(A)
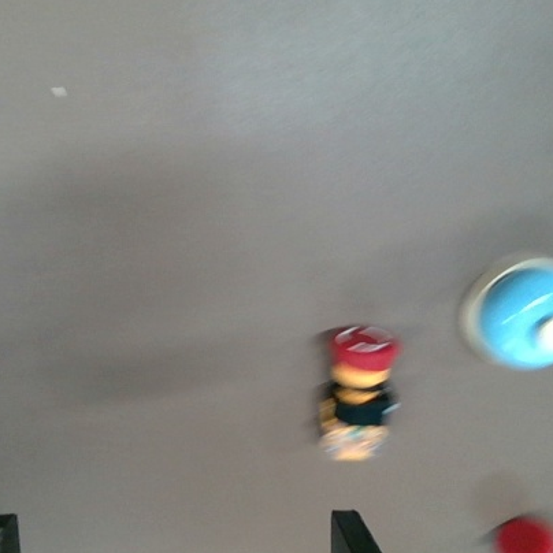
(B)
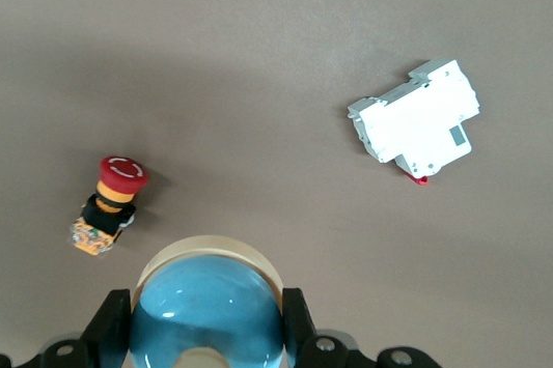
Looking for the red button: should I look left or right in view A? Right
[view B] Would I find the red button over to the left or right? Left
